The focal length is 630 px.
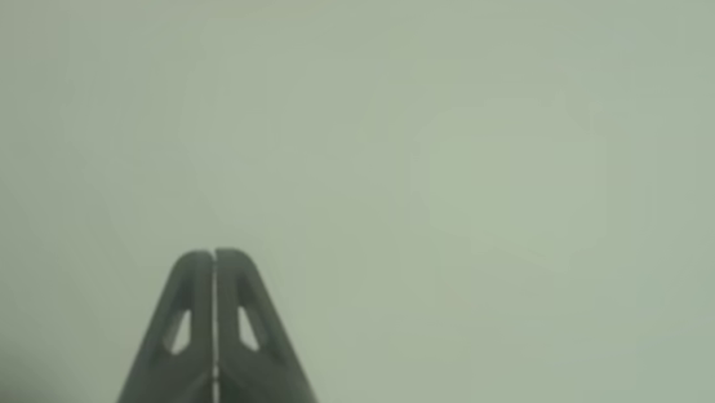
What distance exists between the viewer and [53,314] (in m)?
0.766

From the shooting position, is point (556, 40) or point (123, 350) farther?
point (123, 350)

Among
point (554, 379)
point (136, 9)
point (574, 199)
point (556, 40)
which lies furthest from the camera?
point (554, 379)

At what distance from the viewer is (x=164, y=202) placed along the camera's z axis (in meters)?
0.703

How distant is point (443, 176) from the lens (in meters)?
0.733

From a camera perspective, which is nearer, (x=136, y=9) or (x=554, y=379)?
(x=136, y=9)

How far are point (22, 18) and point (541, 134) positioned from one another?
55.3 centimetres

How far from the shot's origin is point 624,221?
789mm

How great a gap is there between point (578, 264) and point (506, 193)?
0.140m

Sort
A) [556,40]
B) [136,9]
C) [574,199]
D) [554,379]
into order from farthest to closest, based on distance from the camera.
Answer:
1. [554,379]
2. [574,199]
3. [556,40]
4. [136,9]

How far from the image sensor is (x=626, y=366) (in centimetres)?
89.7

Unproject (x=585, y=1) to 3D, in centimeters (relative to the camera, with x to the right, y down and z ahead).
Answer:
(21.5, -19.1, 65.8)

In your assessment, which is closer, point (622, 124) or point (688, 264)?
point (622, 124)

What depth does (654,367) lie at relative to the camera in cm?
90.0

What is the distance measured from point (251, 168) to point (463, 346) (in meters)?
0.376

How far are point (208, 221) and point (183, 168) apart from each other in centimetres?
7.4

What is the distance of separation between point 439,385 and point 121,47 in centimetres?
60.2

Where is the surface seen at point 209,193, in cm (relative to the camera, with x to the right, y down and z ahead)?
(-16.6, -1.1, 70.5)

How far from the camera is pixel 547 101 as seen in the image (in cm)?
70.5

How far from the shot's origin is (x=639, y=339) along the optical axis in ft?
2.864

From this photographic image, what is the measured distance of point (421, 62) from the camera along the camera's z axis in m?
0.665

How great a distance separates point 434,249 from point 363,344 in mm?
165

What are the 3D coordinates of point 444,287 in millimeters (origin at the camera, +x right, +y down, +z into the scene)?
(105, 105, 807)
